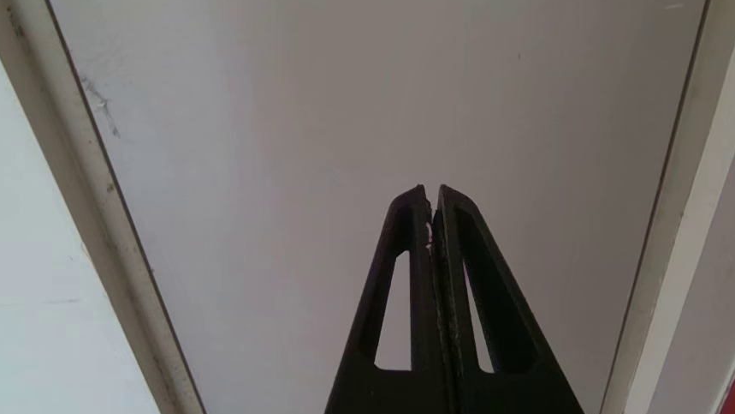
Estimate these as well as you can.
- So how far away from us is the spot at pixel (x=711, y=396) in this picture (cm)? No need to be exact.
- approximately 67 centimeters
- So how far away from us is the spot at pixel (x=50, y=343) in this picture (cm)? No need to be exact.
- approximately 62 centimeters
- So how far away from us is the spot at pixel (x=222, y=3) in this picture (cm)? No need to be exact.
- approximately 46 centimeters
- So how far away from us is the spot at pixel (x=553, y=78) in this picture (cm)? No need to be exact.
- approximately 49 centimeters
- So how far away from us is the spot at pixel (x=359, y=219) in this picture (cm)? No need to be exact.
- approximately 57 centimeters
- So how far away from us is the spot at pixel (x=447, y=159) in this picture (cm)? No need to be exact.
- approximately 54 centimeters
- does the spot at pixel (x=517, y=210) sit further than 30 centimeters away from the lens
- yes
